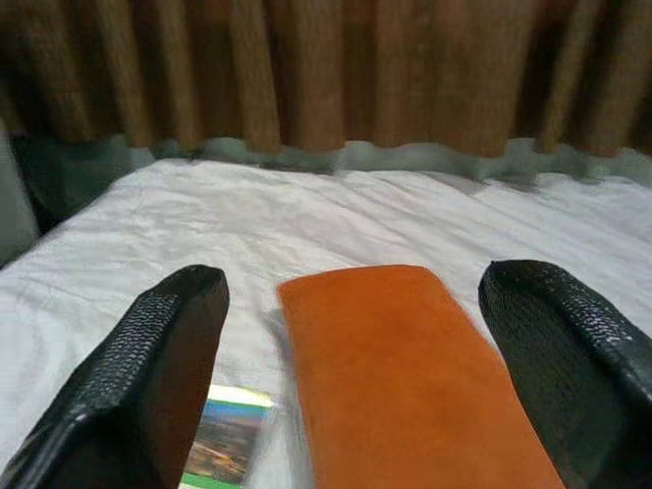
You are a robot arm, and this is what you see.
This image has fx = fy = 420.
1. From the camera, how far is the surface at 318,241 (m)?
0.772 m
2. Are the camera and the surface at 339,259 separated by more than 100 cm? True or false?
False
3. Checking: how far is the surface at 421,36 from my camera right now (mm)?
882 mm
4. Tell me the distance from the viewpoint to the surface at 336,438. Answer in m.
0.334 m
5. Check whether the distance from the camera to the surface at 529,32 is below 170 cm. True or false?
True
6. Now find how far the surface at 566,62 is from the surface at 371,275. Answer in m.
0.673 m
